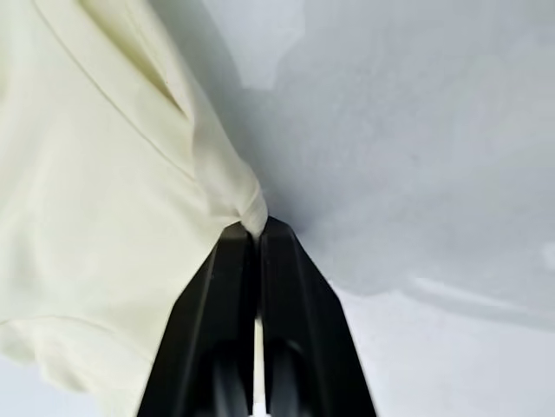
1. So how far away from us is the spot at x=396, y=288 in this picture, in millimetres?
About 96 mm
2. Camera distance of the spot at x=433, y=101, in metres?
About 0.07 m
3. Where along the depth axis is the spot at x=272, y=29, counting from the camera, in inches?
About 3 in
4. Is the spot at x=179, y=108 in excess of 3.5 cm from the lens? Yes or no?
Yes
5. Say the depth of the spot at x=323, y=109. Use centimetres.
About 8 cm
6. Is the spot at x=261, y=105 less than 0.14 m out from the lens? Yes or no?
Yes
